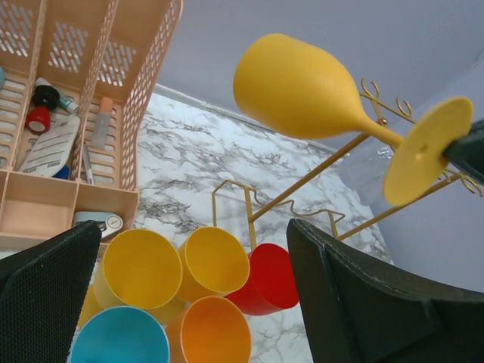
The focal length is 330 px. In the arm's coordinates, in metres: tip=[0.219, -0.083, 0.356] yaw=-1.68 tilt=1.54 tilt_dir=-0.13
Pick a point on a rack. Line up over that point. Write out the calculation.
Rack: pixel (320, 169)
Where the gripper would land: (62, 359)
Gap right in the picture ≈ 0.263 m
Gap up in the picture ≈ 0.233 m
Picture right, in the arm's axes = (cos(yaw), sin(yaw)) = (cos(-1.68), sin(-1.68)) = (-0.109, -0.994)
Picture up, in the arm's axes = (-sin(yaw), cos(yaw)) = (0.994, -0.109)
Move = gap right · picture right + gap up · picture up = 0.263 · (-0.109, -0.994) + 0.233 · (0.994, -0.109) = (0.203, -0.287) m
Goal = tip + move = (0.219, -0.083) + (0.203, -0.287) = (0.422, -0.370) m
Distance to move = √(0.203² + (-0.287)²) = 0.352 m
Lined up before moving (within 0.02 m)? 0.352 ≥ 0.02, so no
